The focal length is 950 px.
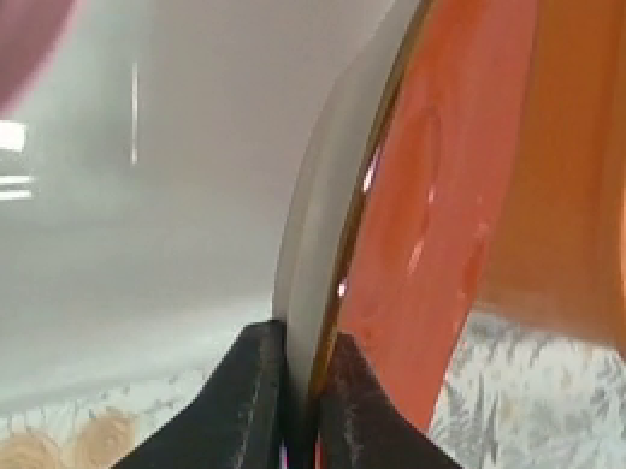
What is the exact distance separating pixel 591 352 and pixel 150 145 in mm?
445

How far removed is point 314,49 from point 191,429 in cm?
25.0

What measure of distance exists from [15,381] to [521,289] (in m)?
0.24

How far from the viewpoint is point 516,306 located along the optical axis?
1.385 ft

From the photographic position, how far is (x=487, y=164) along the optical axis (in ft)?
0.64

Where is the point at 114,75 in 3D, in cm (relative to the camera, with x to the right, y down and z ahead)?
(-7.9, -6.3, 37.7)

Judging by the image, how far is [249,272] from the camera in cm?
31.9

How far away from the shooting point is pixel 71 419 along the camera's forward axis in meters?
0.38

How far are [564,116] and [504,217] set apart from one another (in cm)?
5.0

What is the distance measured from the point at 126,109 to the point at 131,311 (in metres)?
0.14

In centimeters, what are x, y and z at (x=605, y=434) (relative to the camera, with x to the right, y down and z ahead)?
(23.0, 15.7, 74.3)

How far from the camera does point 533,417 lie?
656mm

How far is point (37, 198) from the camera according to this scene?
359 millimetres

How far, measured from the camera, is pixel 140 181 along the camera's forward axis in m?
0.38

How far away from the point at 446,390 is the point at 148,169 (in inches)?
10.72

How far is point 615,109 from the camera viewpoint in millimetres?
357

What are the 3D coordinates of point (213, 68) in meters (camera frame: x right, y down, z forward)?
(-0.038, -0.064, 0.362)

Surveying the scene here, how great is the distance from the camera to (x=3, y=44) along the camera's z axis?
0.27 m
